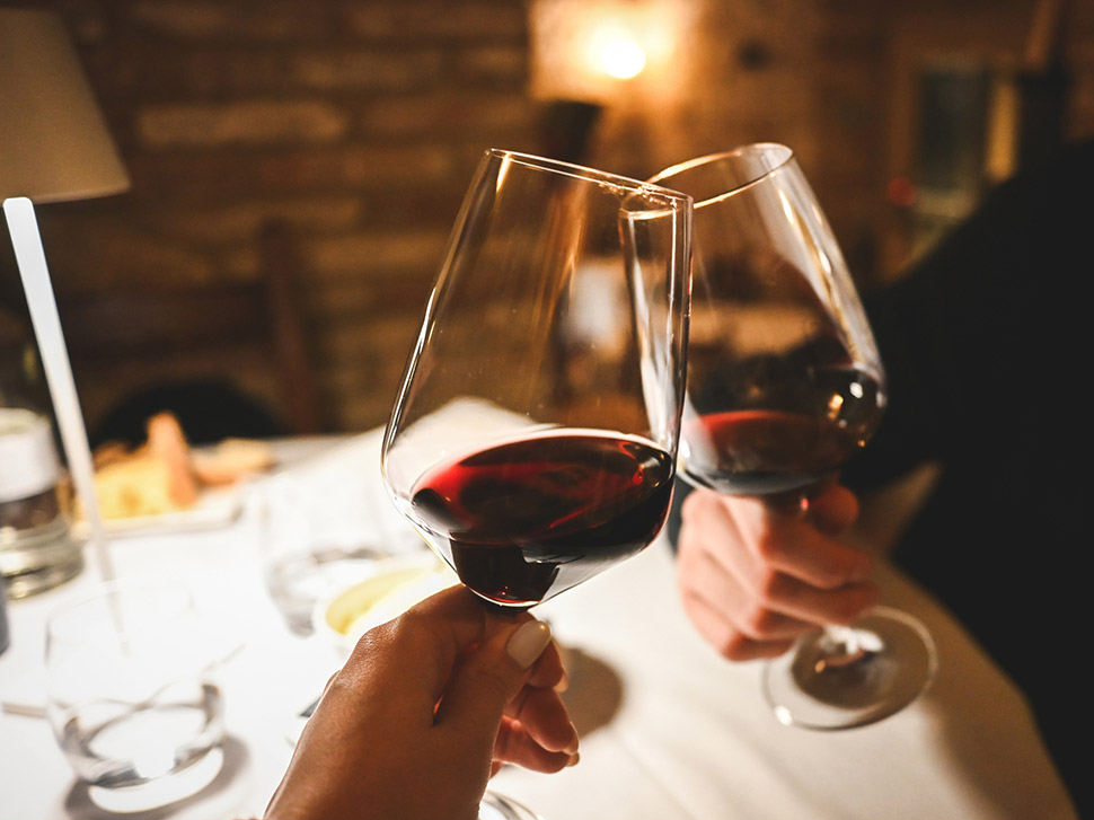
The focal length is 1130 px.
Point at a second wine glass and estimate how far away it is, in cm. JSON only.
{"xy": [545, 411], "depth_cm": 37.2}
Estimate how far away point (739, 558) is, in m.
0.490
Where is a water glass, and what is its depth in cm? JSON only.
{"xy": [137, 694], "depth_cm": 42.8}
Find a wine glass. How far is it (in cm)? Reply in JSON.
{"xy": [786, 404], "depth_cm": 46.1}
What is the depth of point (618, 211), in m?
0.353
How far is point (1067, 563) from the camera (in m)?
0.658
